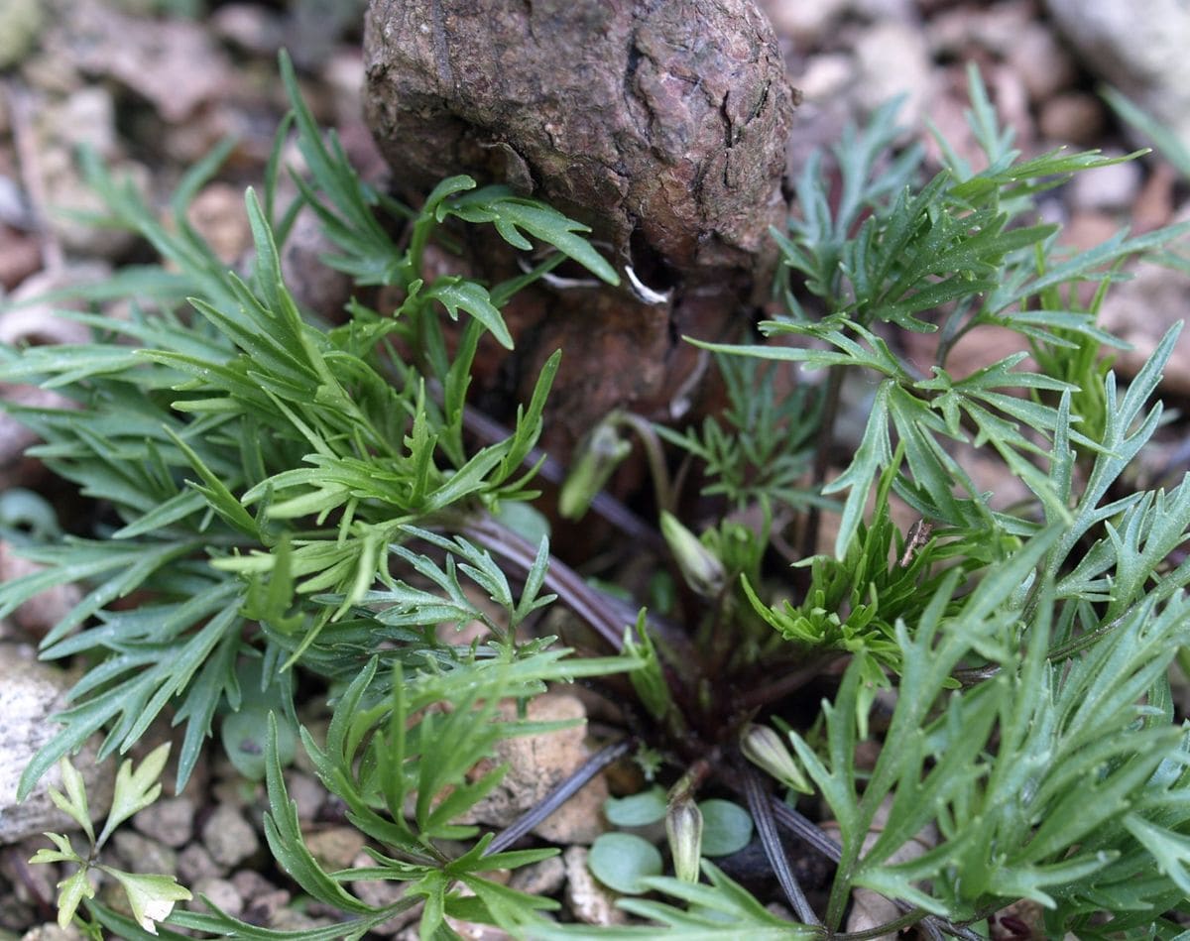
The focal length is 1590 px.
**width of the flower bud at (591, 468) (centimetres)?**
It measures about 0.4 centimetres.

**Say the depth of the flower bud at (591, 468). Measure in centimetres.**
Looks like 17.4 centimetres.

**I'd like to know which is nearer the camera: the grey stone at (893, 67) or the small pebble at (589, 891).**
Closer: the small pebble

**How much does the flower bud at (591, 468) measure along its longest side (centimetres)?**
It's about 1.3 centimetres long.

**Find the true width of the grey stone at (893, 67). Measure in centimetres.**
Around 1.1 centimetres, I'd say.

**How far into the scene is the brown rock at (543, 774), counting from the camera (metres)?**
Around 0.165 metres.

